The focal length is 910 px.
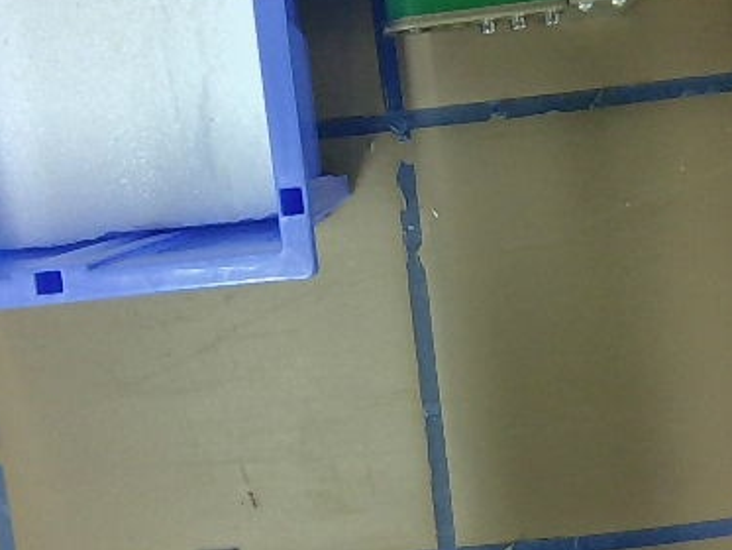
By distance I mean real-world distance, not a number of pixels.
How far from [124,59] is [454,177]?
173 mm

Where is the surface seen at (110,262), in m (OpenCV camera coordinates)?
(-0.099, -0.005, 0.366)

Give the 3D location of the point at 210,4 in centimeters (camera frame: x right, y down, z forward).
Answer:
(-7.4, -13.0, 44.0)

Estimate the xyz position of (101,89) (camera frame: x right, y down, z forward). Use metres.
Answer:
(-0.127, -0.090, 0.449)

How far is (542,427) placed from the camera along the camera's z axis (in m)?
0.488

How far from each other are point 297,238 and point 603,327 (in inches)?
8.14

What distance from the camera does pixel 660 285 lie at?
47.2 cm

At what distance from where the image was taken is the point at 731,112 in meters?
0.457

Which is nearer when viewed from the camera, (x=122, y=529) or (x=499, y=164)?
(x=499, y=164)

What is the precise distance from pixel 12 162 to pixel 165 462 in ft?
0.579

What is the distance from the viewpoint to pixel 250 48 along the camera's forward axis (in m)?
0.442

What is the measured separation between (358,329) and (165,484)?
135 mm

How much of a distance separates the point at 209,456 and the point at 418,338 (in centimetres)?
13.1

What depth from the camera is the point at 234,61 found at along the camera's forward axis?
443 millimetres

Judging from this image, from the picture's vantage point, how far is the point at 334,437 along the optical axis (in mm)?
498

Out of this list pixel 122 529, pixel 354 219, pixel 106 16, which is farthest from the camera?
pixel 122 529

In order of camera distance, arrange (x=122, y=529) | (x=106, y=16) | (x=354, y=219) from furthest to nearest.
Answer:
1. (x=122, y=529)
2. (x=354, y=219)
3. (x=106, y=16)

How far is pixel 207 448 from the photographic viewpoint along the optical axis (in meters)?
0.505

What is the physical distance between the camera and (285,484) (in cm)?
50.4

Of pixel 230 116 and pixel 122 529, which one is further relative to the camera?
pixel 122 529

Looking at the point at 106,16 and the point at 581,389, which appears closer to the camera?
the point at 106,16

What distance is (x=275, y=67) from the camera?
0.337 meters

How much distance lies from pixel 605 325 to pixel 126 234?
0.249 meters
